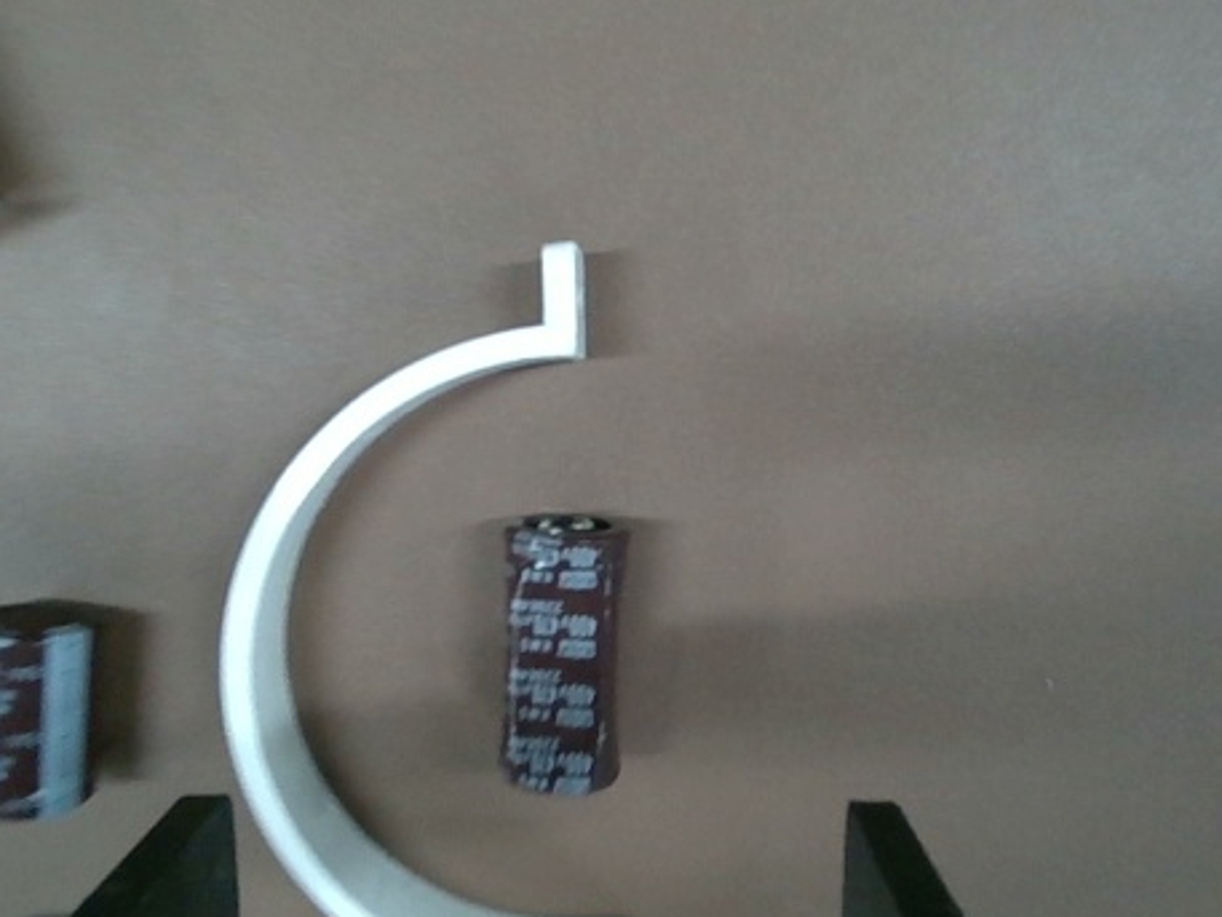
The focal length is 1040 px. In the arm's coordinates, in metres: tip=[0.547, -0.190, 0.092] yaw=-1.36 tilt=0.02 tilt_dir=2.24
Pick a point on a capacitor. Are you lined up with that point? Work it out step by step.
Capacitor: pixel (562, 653)
Spot straight below the gripper: (565, 706)
Error right in the image: about 0.000 m
Error up in the image: about 0.012 m
Image right, in the arm's axes = (cos(yaw), sin(yaw)) = (cos(-1.36), sin(-1.36)) = (0.209, -0.978)
Image up, in the arm's axes = (-sin(yaw), cos(yaw)) = (0.978, 0.209)
Move = error right * image right + error up * image up = 0.000 * (0.209, -0.978) + 0.012 * (0.978, 0.209) = (0.012, 0.003) m
New position = tip + move = (0.547, -0.190) + (0.012, 0.003) = (0.559, -0.187) m
Distance to move = sqrt(0.012^2 + 0.003^2) = 0.012 m
Lined up (within 0.02 m)? 0.012 < 0.02, so yes
